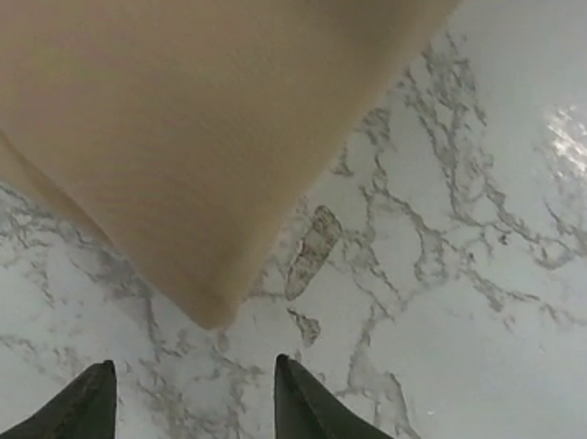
Robot, how far forward along the gripper's pointing direction is the tan cloth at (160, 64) from your fingertips? Write numbers in words. two inches
